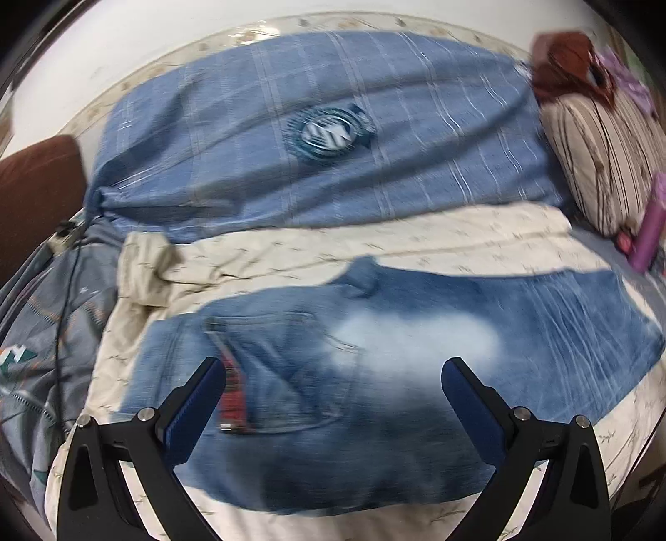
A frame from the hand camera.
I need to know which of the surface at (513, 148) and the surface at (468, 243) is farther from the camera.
the surface at (513, 148)

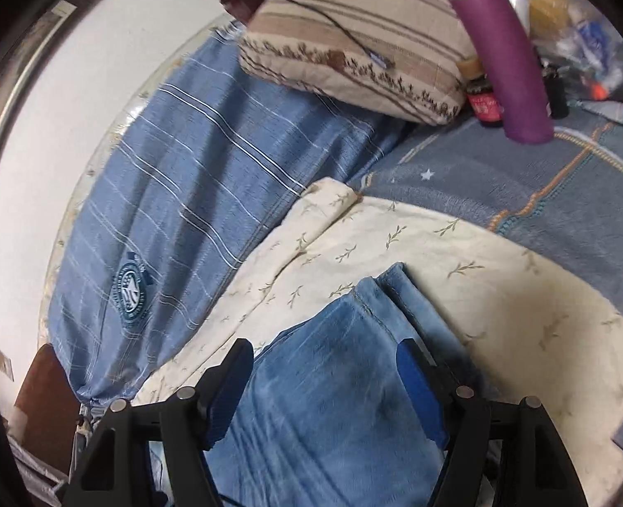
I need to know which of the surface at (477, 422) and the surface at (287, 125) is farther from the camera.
the surface at (287, 125)

